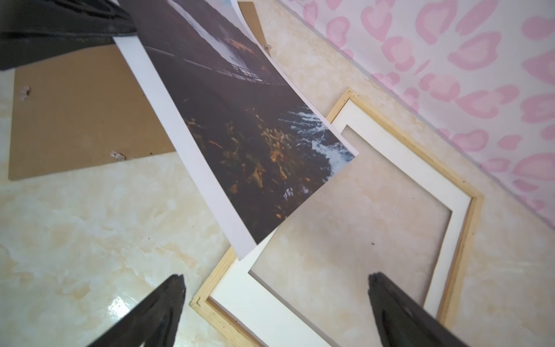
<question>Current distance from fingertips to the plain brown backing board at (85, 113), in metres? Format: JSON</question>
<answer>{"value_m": 0.373}</answer>
